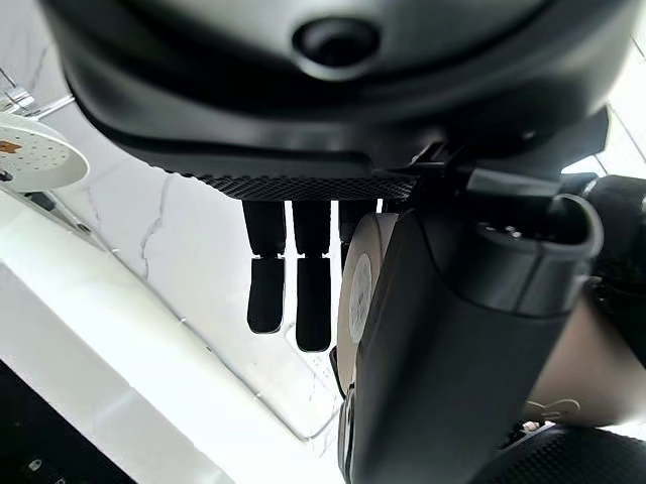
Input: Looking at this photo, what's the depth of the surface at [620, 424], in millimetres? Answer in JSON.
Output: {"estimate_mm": 92}
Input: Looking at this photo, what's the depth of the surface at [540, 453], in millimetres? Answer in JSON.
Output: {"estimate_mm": 93}
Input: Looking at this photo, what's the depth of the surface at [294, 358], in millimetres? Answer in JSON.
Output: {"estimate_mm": 722}
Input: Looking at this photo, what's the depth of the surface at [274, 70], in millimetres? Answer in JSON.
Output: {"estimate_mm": 50}
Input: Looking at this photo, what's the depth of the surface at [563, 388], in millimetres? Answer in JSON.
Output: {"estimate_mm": 91}
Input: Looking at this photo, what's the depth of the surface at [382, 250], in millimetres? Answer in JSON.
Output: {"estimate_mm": 97}
